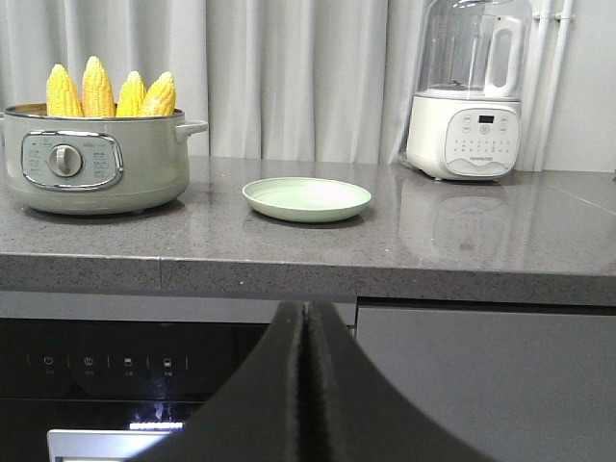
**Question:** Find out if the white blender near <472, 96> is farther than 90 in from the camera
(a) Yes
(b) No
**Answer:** b

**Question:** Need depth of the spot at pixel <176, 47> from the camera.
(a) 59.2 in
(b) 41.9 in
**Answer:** b

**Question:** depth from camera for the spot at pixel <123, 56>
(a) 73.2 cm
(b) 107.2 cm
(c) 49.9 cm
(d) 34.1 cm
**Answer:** b

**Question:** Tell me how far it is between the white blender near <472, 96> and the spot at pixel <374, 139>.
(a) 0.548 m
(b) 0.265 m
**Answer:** b

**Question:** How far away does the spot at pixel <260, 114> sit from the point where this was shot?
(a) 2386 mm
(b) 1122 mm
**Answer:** b

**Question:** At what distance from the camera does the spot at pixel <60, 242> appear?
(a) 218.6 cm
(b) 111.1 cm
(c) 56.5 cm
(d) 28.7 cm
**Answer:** c

